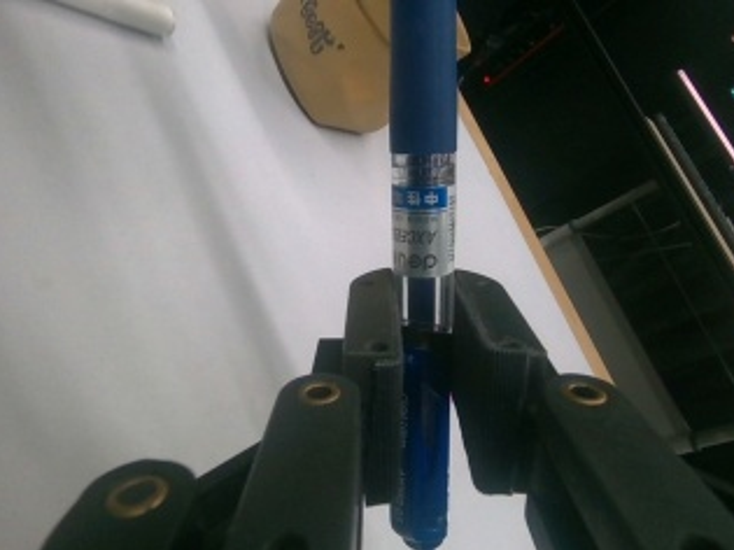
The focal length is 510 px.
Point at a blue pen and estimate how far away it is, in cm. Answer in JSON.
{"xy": [432, 129], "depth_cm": 8.7}
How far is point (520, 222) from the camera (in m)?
0.496
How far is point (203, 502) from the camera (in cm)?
5.9
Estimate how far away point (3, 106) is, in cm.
14.8
